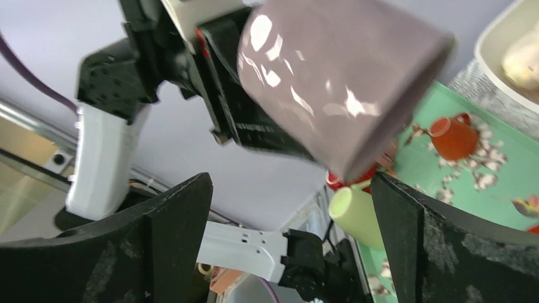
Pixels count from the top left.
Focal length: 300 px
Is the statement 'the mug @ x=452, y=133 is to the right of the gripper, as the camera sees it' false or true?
true
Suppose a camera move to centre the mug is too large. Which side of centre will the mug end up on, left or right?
left
